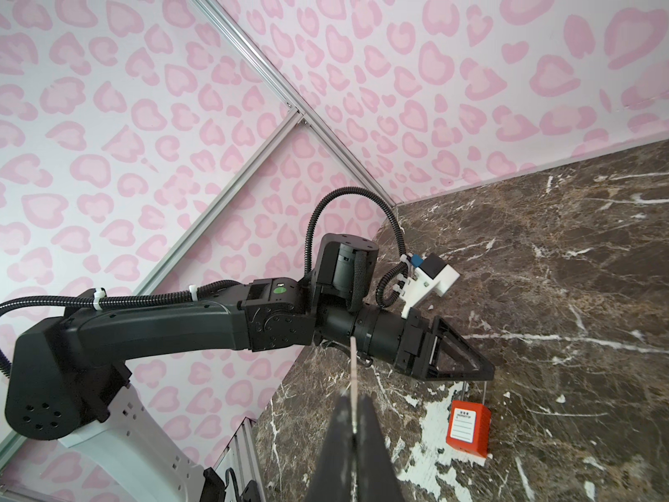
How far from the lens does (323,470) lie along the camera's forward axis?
6.3 centimetres

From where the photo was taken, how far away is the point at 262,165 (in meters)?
0.806

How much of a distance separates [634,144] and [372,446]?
538 mm

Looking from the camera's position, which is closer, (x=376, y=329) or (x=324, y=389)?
(x=376, y=329)

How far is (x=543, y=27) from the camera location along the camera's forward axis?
0.367 meters

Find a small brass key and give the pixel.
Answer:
(354, 369)

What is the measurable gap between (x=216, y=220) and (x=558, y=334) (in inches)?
29.27

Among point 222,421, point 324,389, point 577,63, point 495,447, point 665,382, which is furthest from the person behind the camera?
point 222,421

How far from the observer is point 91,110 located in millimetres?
665

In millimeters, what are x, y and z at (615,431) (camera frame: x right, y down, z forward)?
(238, 143, 222)

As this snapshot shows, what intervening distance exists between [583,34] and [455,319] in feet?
1.302

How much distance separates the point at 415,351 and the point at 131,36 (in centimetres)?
89.3

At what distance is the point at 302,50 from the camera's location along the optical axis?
68.2 cm

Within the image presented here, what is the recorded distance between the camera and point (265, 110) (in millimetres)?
808

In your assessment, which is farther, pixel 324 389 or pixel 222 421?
pixel 222 421

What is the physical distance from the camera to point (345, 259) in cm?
31.7

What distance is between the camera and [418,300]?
33.8 cm

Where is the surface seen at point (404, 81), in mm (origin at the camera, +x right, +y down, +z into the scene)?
(145, -323, 567)
